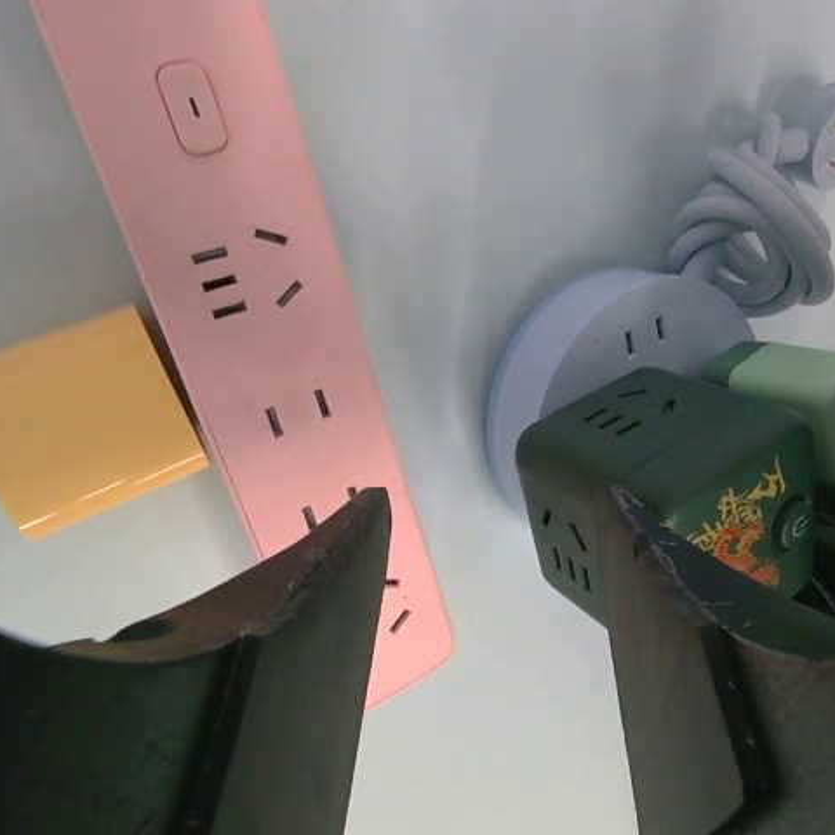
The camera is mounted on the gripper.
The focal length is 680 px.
Query: If y increases upward from the bottom of the image, is the y of the plug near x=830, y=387 minus the y of the pink power strip positive or negative?
Result: negative
Query: In image pixels, stepping by dx = x of the plug minus x of the pink power strip moves you which way, right or left?
Result: right
Query: To switch this shot from landscape to portrait, suppose you rotate it a quarter turn to the right, clockwise. Would the plug then sit above or below the pink power strip?
Result: below
